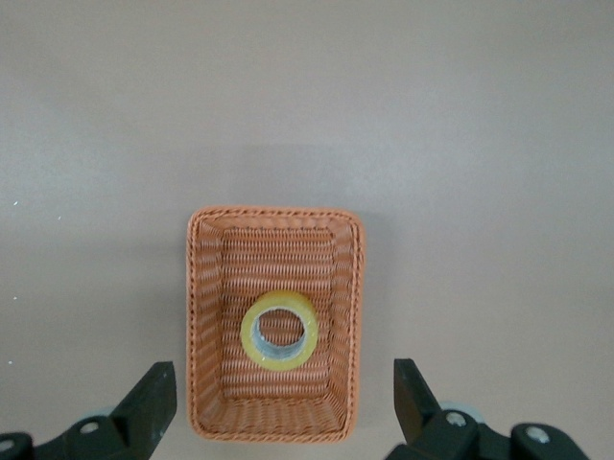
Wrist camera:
Determine if the tape at (280,329) is positioned left of the end effector. Return a boolean. true
From the wrist camera view, is the basket at (206,325) on the gripper's left side? Return a boolean. true
tcp to the tape at (280,329) along the approach axis, how far 40.6 cm
how much further does the gripper need to advance to be level with the basket at (206,325) 37.6 cm
